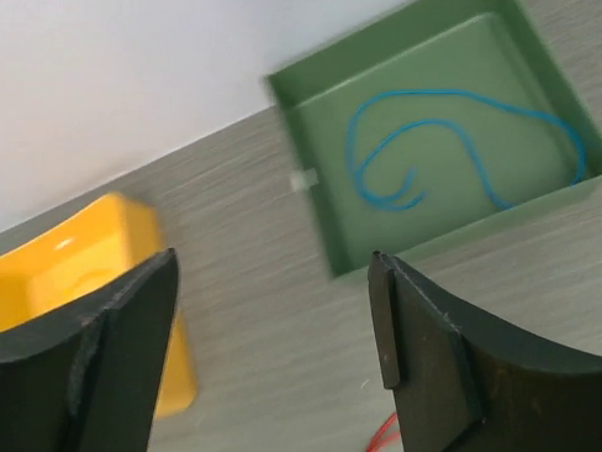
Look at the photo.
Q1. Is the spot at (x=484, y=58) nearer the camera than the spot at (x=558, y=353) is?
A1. nope

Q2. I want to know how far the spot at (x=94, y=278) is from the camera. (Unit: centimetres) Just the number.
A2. 50.2

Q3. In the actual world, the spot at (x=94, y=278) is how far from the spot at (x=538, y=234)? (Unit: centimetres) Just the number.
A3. 42.0

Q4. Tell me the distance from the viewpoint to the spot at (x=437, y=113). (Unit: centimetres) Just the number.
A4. 40.4

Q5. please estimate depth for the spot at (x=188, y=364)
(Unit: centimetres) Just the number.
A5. 43.6

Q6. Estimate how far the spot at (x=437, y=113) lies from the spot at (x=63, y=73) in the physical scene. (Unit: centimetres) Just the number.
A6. 29.9

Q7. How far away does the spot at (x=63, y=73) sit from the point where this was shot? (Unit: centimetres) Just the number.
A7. 35.5

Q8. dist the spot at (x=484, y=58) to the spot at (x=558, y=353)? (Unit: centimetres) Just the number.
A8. 37.4

